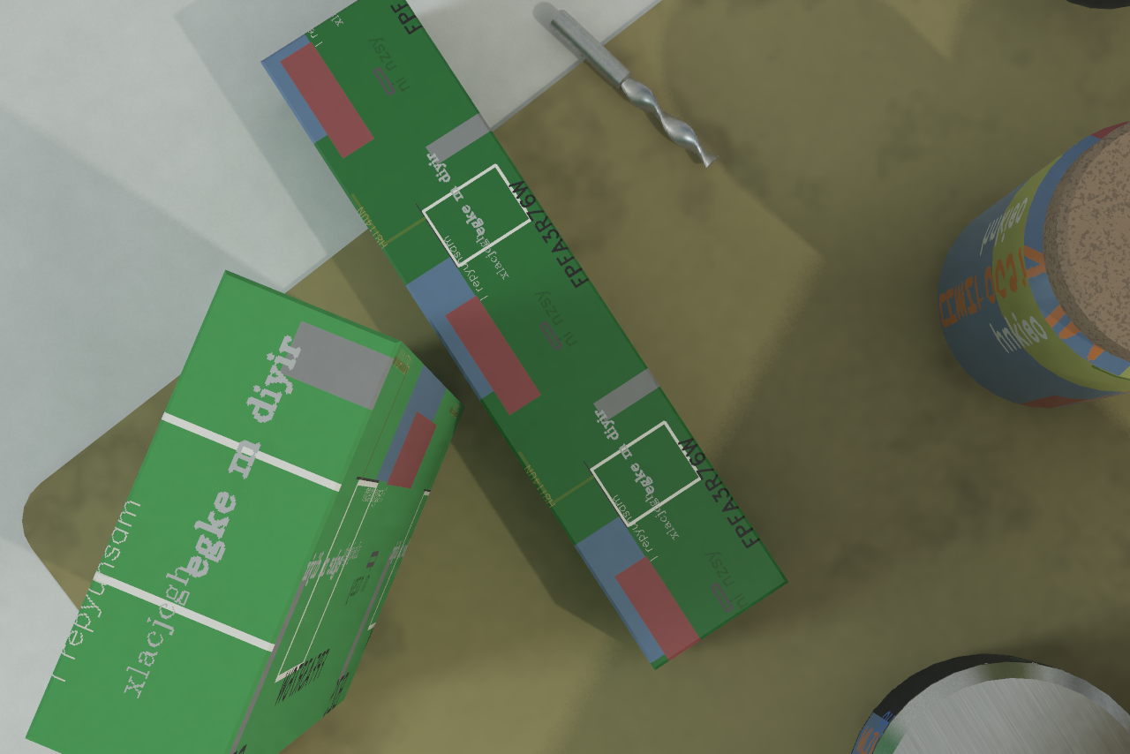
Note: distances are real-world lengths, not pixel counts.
- Now find how far the spot at (x=591, y=541) is from the spot at (x=219, y=142). Reply in plain English.
- The distance is about 0.168 meters.
- Camera distance of the box at (x=252, y=537)? Reply in plain English.
- I'd estimate 0.301 meters.
- What distance is there between the box at (x=252, y=537) and the spot at (x=293, y=347)? Reply in plain English.
- About 0.036 meters, straight-line.
- distance the spot at (x=1089, y=396) and the spot at (x=137, y=577)
Reply in plain English.
- Somewhere around 0.261 meters.
- Find the depth of the spot at (x=163, y=343). Reply in plain English.
- That's 0.494 meters.
